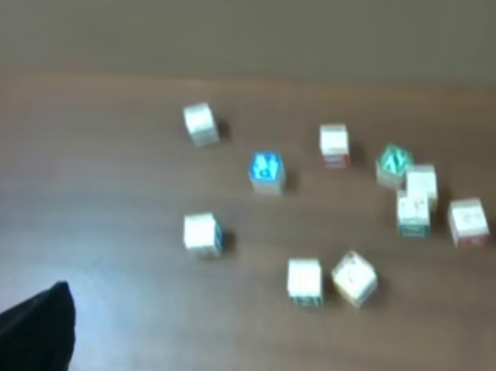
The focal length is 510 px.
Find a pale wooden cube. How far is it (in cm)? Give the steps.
Position in the image: (355, 275)
Opposite edges: (339, 264), (370, 292)
Size in pixels = √((370 − 339)² + (292 − 264)²) = 42 px
True size ≈ 3.8 cm
Depth = focal length × true size / size in pixels = 510 × 3.8 / 42 = 46.1 cm
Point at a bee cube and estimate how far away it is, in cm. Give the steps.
Position in the image: (468, 218)
Opposite edges: (466, 201), (471, 245)
Size in pixels = √((471 − 466)² + (245 − 201)²) = 44 px
True size ≈ 4.3 cm
Depth = focal length × true size / size in pixels = 510 × 4.3 / 44 = 49.8 cm
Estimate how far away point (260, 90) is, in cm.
65.4
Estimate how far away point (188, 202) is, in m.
0.57
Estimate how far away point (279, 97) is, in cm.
64.5
